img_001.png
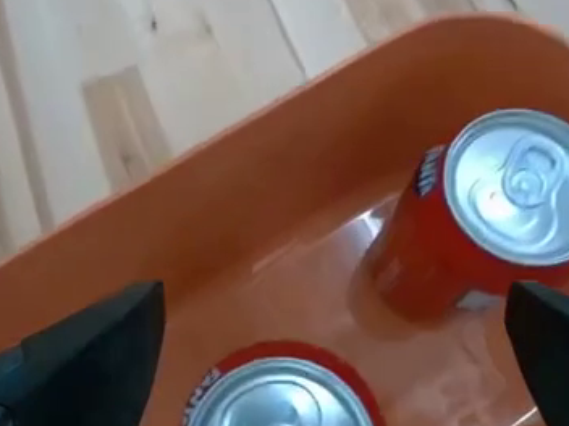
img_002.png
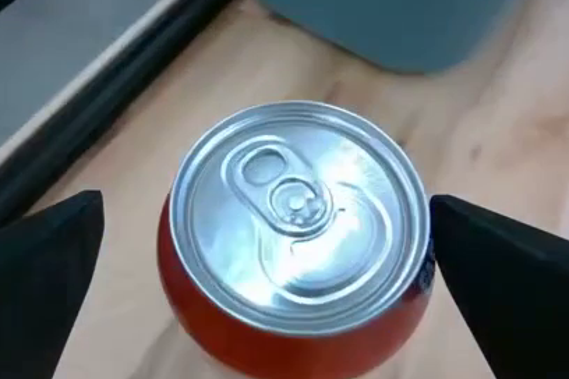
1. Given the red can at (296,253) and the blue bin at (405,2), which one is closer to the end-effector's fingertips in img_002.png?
red can
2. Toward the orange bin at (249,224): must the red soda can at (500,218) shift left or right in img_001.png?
left
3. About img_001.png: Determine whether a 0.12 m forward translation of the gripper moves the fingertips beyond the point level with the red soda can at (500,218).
yep
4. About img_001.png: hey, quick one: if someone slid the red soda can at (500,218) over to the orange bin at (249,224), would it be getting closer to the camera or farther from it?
farther
